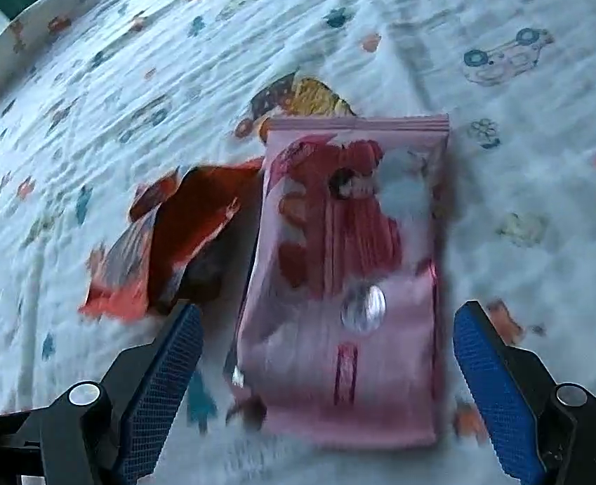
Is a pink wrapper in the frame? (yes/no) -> yes
